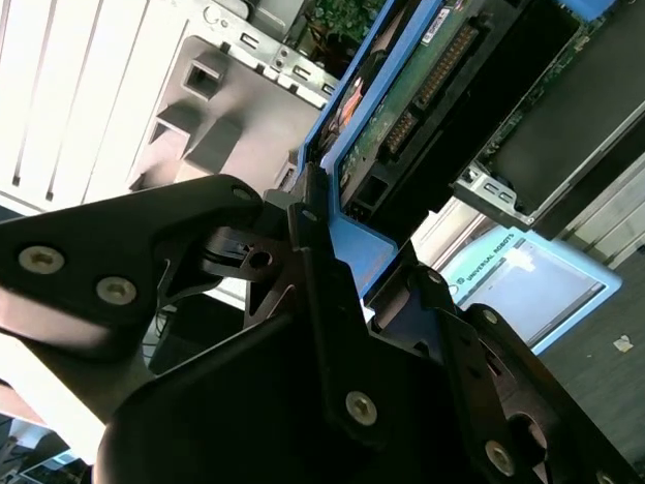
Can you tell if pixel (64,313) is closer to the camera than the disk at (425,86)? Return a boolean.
True

